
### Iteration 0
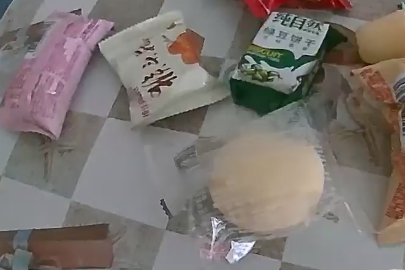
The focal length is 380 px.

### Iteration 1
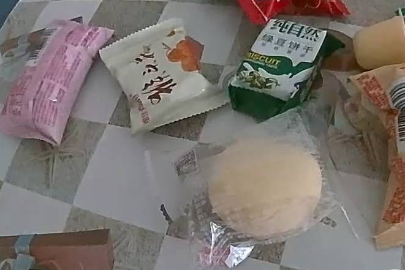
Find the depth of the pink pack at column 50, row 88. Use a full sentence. From the lens, the pink pack at column 50, row 88 is about 25.9 centimetres away.
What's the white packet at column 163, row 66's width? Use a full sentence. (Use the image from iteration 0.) Width-wise, the white packet at column 163, row 66 comes in at 6.2 centimetres.
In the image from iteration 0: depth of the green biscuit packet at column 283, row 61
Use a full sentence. The camera sees the green biscuit packet at column 283, row 61 at a depth of 23.7 centimetres.
